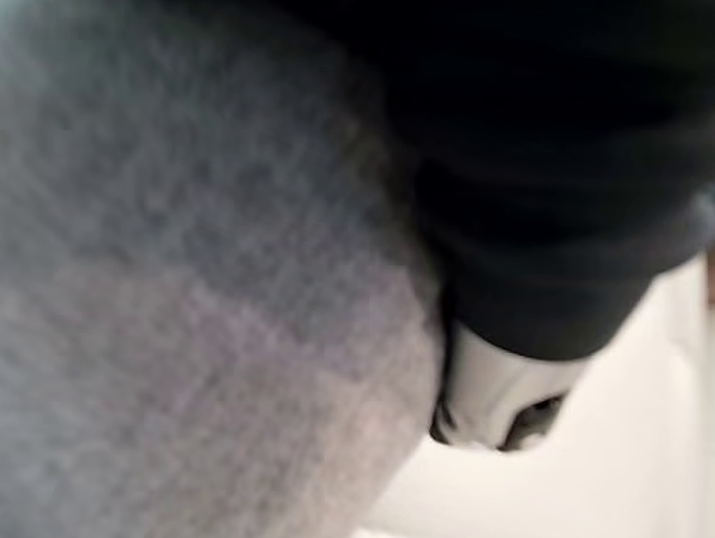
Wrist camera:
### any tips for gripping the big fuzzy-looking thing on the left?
it looks soft, so close on it gently and pinch a bit of the surface rather than squeezing hard.

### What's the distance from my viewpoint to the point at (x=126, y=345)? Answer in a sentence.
The z-distance from the camera to the point at (x=126, y=345) is 4.9 cm.

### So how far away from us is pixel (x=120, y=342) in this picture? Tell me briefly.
The camera sees pixel (x=120, y=342) at a depth of 4.8 cm.

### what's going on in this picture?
it's a blurry close-up of a soft-looking grey surface next to a black object with a whitish end, against a pale background.

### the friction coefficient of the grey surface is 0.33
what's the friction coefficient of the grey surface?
it's 0.33

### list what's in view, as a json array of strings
["grey fuzzy-looking surface", "black rounded object", "whitish part with a dark opening", "pale background"]

